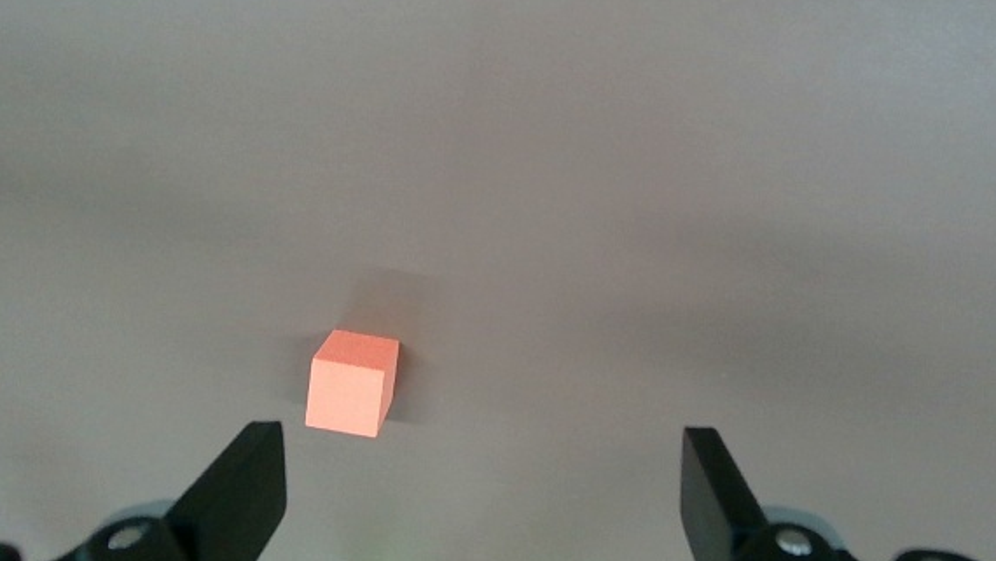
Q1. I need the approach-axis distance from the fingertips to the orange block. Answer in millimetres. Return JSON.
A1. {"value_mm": 382}

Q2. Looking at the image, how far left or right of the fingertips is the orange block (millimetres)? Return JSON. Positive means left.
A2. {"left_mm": 135}

